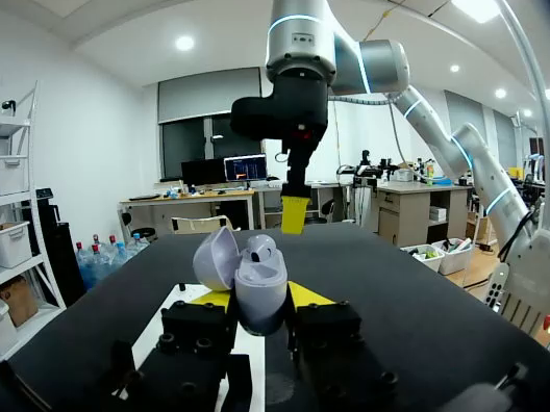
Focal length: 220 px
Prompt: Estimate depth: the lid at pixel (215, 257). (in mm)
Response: 98mm

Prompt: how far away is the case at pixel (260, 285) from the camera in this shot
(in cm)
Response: 9.3cm

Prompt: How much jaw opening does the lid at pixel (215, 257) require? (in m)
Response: 0.022m

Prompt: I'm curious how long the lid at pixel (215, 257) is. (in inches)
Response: 1.3in

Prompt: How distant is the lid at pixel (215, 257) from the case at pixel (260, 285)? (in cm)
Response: 2.5cm

